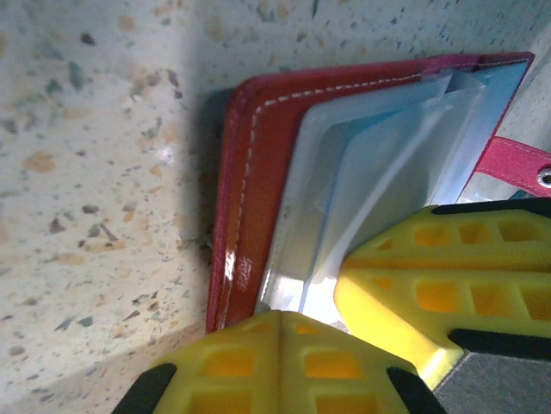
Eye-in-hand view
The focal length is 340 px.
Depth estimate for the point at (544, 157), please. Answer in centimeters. 16.1 centimeters.
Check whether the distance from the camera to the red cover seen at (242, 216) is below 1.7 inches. no
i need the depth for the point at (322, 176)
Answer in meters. It's 0.071 meters away.
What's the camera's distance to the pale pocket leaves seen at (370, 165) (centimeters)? Its depth is about 8.2 centimeters.
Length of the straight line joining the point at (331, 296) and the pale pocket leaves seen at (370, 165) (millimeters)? I get 48 millimeters.
